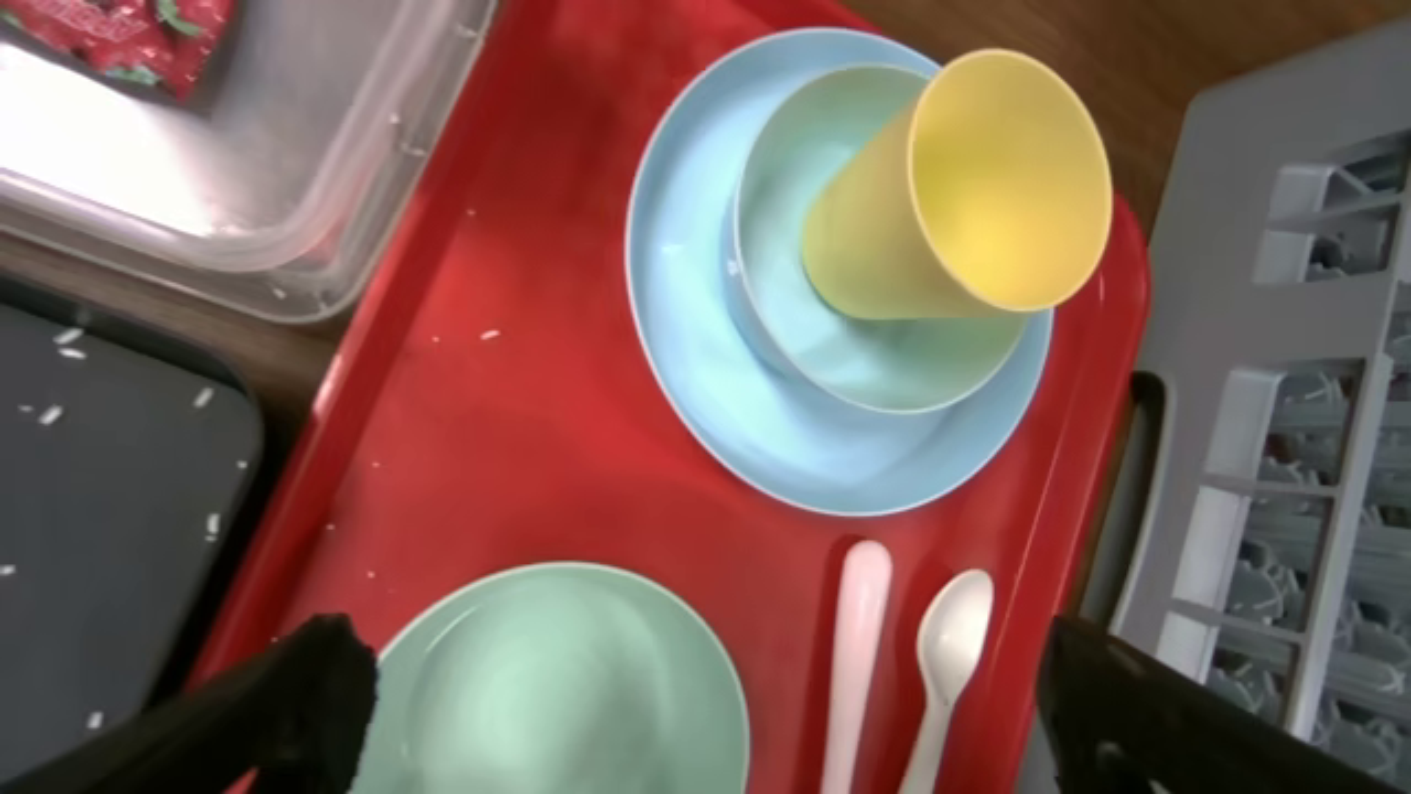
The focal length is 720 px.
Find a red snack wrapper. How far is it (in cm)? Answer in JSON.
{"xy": [144, 40], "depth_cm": 20.3}
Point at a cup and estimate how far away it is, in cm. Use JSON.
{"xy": [1002, 208], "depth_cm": 22.5}
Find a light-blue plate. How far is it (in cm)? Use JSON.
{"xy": [841, 459], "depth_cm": 28.2}
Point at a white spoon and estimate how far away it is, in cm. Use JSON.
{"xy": [957, 614], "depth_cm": 29.6}
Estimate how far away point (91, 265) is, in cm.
21.0
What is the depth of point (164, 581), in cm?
21.3
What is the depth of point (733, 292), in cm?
25.2
